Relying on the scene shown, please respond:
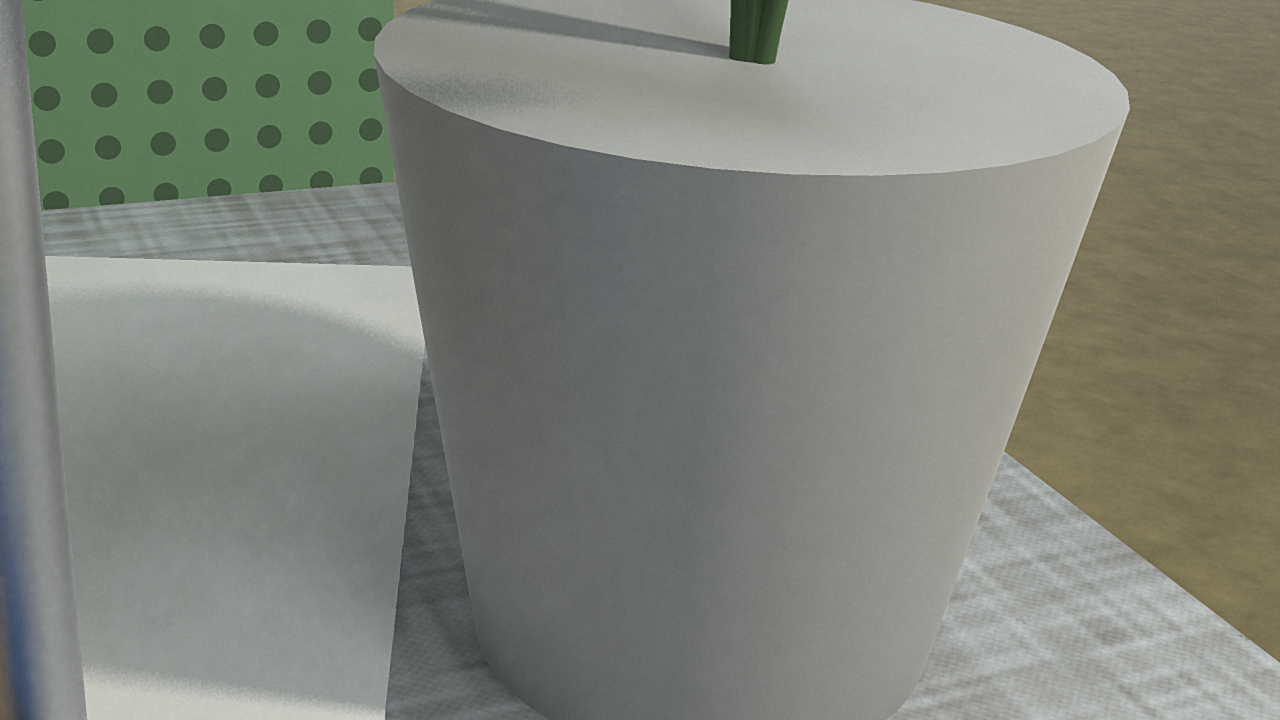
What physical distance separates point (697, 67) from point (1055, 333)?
244.6cm

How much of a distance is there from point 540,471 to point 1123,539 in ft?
6.256

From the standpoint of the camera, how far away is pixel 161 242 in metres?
0.461

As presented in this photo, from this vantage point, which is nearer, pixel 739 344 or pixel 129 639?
pixel 739 344

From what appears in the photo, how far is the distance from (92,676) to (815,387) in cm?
13.2

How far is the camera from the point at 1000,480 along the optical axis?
1.195 feet

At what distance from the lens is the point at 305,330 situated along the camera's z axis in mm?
409

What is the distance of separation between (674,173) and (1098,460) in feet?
6.939

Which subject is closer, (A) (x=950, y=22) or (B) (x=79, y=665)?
(B) (x=79, y=665)

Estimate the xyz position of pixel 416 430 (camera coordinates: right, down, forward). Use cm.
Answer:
(-4.8, 1.5, 36.9)

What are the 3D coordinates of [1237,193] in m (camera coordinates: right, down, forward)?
(1.156, -0.322, 3.314)

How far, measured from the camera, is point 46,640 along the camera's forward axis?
0.718 feet

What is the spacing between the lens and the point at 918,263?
0.224m

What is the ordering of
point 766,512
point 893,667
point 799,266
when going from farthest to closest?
1. point 893,667
2. point 766,512
3. point 799,266

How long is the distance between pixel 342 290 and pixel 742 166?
23.6cm

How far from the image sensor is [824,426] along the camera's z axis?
23.6 centimetres

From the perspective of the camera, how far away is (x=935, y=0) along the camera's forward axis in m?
4.747

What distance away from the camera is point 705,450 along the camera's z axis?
237 mm

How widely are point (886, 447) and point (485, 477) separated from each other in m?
0.062

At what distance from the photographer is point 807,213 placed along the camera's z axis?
21.6 cm

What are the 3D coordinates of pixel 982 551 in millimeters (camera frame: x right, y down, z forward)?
(67, 38, 337)

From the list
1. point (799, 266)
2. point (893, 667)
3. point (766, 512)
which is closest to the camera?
point (799, 266)

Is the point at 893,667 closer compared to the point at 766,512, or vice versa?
the point at 766,512
